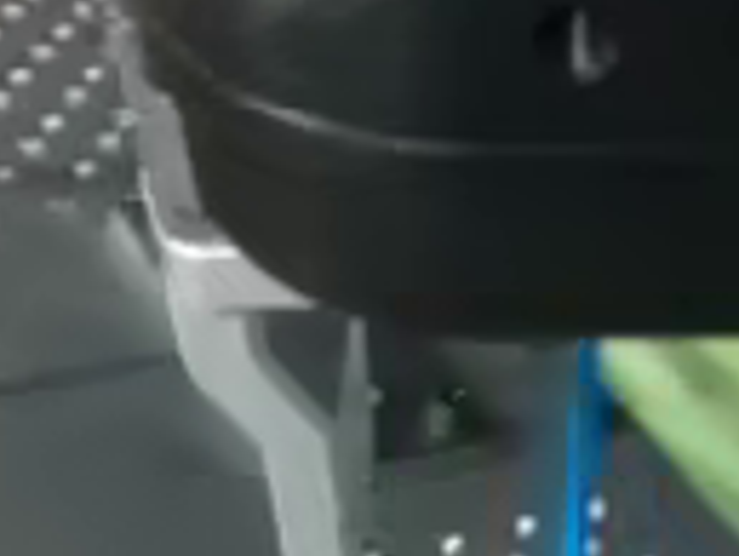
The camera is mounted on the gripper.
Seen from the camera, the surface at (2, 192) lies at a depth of 42.2 cm.
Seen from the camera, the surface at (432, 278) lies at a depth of 9.1 cm.
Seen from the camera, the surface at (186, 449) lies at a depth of 36.4 cm.
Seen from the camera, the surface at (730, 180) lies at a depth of 8.4 cm.
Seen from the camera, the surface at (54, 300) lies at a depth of 39.4 cm.
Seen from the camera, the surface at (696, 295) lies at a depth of 9.0 cm.
